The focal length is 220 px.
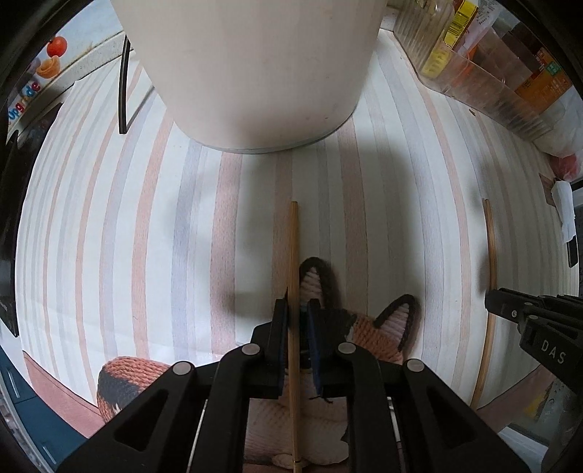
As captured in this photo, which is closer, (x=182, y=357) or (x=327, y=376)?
(x=327, y=376)

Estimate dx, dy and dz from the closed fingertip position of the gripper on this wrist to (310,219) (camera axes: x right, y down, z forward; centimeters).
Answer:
(1.1, -5.1, 0.4)

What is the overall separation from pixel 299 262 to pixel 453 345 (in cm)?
13.6

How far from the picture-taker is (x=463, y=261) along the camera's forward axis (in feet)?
0.444

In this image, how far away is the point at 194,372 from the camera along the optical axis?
64 millimetres

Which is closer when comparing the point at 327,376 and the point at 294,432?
the point at 327,376

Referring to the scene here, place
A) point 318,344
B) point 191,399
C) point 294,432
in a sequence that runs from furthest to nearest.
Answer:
point 294,432, point 318,344, point 191,399

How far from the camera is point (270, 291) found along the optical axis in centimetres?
12.8

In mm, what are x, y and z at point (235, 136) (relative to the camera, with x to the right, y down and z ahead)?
(-34, -65, 116)

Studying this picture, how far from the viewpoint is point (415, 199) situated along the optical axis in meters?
0.140

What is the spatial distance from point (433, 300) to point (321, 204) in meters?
0.102

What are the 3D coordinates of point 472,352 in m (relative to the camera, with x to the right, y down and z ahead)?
(0.148, 0.087, 0.125)

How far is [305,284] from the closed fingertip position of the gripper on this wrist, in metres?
0.015

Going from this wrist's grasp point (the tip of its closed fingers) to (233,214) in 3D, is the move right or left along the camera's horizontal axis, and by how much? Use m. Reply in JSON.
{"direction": "left", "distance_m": 0.037}

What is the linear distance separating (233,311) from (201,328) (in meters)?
0.024

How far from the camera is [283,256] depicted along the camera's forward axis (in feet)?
0.431

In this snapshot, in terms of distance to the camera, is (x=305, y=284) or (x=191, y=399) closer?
(x=191, y=399)

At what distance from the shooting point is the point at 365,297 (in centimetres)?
13.0

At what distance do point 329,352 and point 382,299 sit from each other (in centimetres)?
6.7

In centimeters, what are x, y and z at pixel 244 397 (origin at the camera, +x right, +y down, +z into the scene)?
(-1.5, 4.7, 5.7)

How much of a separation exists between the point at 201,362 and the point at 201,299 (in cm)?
4.2

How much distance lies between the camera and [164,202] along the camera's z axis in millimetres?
133

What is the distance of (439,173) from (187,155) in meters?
0.194

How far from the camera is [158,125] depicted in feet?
0.466

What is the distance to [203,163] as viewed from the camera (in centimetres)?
13.8

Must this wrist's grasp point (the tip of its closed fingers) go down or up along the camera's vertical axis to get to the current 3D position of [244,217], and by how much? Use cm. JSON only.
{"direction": "up", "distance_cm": 5.3}

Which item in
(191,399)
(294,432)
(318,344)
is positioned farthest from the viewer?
(294,432)
